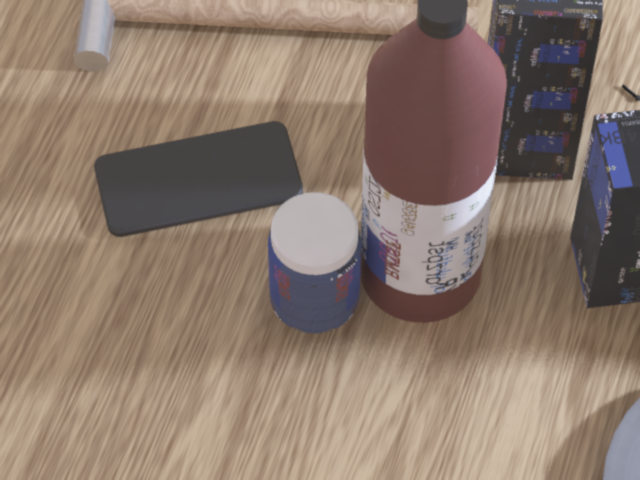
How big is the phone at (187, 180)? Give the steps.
Actual span ≈ 14.5 cm
Edge pixels: (101, 198), (294, 158)
Span in the image = √((294 − 101)² + (198 − 158)²) = 197 px
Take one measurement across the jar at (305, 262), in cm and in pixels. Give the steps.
Actual span ≈ 6.3 cm
Edge pixels: (268, 262), (360, 262)
Span in the image = 360 − 268 = 92 px
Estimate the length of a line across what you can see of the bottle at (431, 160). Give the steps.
Actual span ≈ 8.6 cm
Edge pixels: (363, 158), (496, 163)
Span in the image = √((496 − 363)² + (163 − 158)²) = 133 px
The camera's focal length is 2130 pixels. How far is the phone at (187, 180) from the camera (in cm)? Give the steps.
Depth = focal length × actual span ÷ span in the image = 2130 × 14.5 ÷ 197 = 156.8 cm
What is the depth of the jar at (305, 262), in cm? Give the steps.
Depth = focal length × actual span ÷ span in the image = 2130 × 6.3 ÷ 92 = 145.9 cm
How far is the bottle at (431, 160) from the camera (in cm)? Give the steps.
Depth = focal length × actual span ÷ span in the image = 2130 × 8.6 ÷ 133 = 137.7 cm
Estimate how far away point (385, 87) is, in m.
1.32
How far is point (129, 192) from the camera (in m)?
1.56
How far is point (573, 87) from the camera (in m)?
1.48
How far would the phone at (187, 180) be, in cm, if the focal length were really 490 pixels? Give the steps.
Depth = focal length × actual span ÷ span in the image = 490 × 14.5 ÷ 197 = 36.1 cm
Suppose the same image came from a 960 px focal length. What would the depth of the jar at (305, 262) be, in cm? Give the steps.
Depth = focal length × actual span ÷ span in the image = 960 × 6.3 ÷ 92 = 65.7 cm
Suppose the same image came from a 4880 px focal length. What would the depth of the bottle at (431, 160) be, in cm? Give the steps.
Depth = focal length × actual span ÷ span in the image = 4880 × 8.6 ÷ 133 = 315.5 cm
